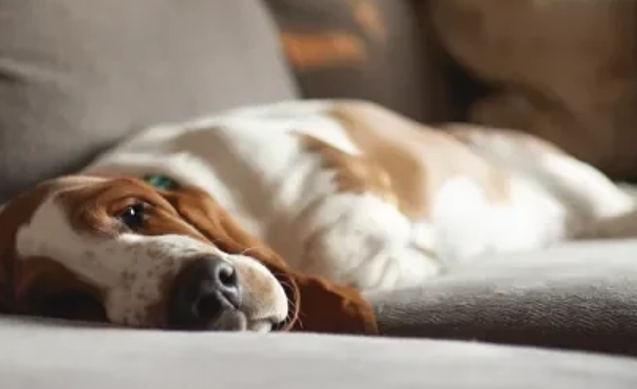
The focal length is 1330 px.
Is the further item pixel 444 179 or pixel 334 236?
pixel 444 179

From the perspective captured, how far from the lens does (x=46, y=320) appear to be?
1.17 metres

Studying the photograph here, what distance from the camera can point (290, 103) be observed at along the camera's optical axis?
6.19ft

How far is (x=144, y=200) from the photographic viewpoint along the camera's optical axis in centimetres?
127

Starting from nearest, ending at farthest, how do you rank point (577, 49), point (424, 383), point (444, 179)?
point (424, 383) < point (444, 179) < point (577, 49)

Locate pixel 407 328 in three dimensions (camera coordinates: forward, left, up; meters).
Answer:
(1.20, -0.08, -0.12)

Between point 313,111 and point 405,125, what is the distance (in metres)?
0.17

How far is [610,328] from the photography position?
110 cm

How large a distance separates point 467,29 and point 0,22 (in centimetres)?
112

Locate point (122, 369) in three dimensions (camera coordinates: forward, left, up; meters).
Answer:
(0.87, 0.13, -0.11)

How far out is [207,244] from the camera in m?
1.23

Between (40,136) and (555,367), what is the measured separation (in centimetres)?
78

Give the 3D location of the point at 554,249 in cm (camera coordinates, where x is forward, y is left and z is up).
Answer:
(170, -30, -7)

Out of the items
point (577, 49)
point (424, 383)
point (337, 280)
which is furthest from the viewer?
point (577, 49)

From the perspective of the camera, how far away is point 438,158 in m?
1.83

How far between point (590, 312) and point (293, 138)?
0.59 m

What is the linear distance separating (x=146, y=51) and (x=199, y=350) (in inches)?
31.5

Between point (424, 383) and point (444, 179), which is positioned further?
point (444, 179)

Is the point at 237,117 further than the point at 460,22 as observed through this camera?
No

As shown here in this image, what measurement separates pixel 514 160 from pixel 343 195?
593 mm

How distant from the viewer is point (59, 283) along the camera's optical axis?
1208mm

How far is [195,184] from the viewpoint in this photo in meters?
1.49

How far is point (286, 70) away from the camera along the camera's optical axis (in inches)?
86.7
